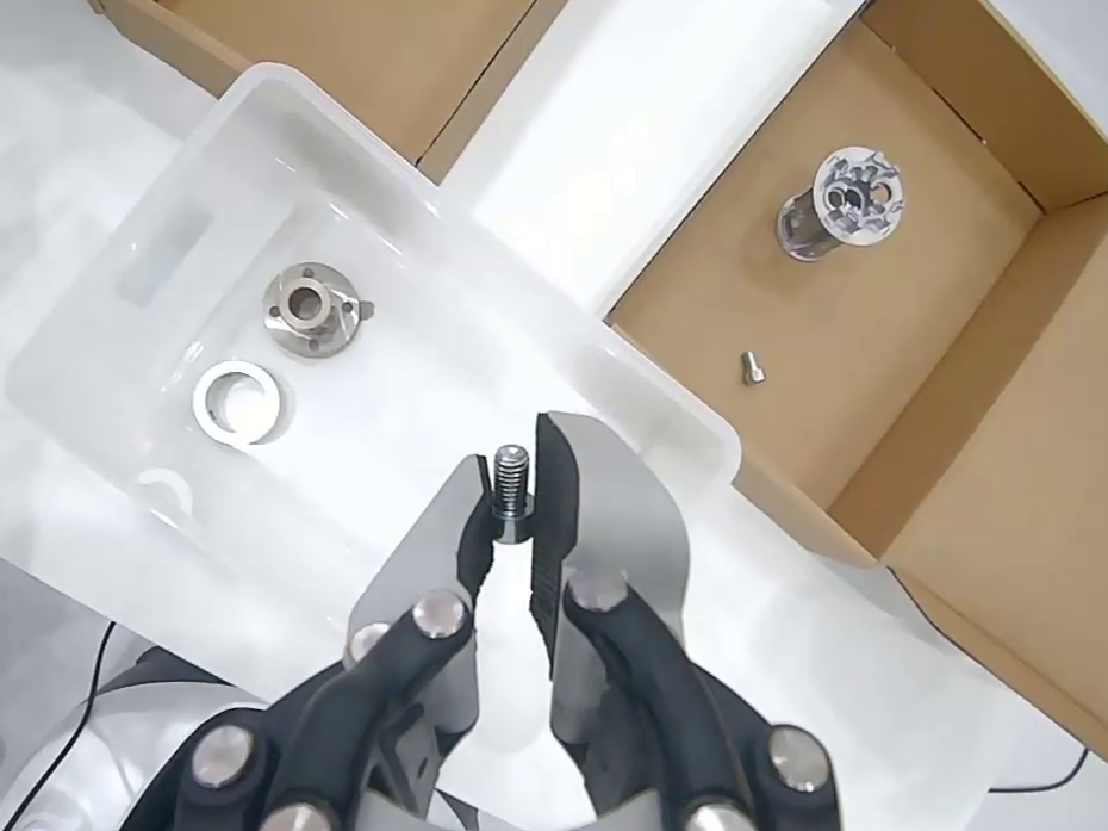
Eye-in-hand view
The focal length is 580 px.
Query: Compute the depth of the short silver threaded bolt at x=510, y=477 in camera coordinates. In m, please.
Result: About 0.120 m
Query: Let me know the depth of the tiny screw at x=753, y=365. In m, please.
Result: About 0.377 m
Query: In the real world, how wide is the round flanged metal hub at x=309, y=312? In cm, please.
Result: About 5.9 cm
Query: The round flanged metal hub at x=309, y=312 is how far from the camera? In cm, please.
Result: About 34.4 cm
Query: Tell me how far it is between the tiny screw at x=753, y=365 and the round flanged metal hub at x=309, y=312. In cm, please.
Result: About 28.3 cm
